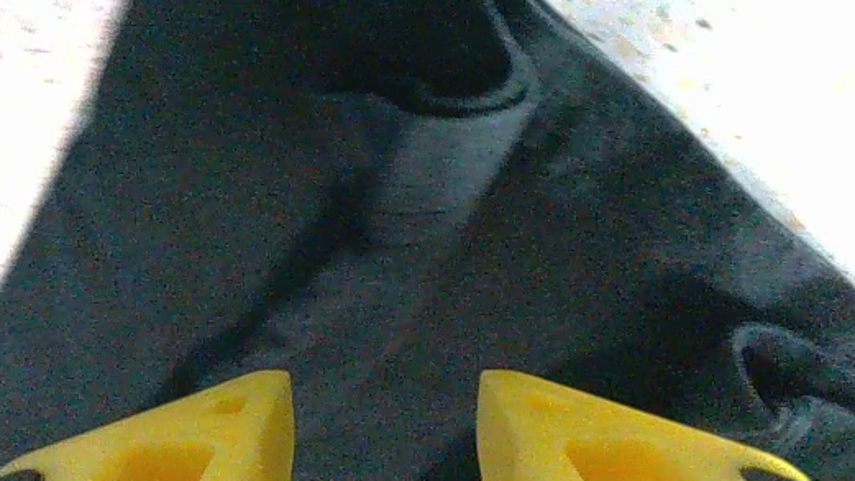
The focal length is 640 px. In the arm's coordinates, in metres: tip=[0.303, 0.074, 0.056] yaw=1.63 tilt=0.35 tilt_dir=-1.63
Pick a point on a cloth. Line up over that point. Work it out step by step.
Cloth: at (309, 92)
Going straight down, the gripper lands at: (456, 250)
Gap right in the picture ≈ -0.030 m
Gap up in the picture ≈ 0.031 m
Picture right, in the arm's axes = (cos(yaw), sin(yaw)) = (cos(1.63), sin(1.63)) = (-0.059, 0.998)
Picture up, in the arm's axes = (-sin(yaw), cos(yaw)) = (-0.998, -0.059)
Move = gap right × picture right + gap up × picture up = -0.030 × (-0.059, 0.998) + 0.031 × (-0.998, -0.059) = (-0.029, -0.032) m
Target = tip + move = (0.303, 0.074) + (-0.029, -0.032) = (0.274, 0.042) m
Length of the move = √((-0.029)² + (-0.032)²) = 0.043 m
Lined up before moving (within 0.02 m)? 0.043 ≥ 0.02, so no
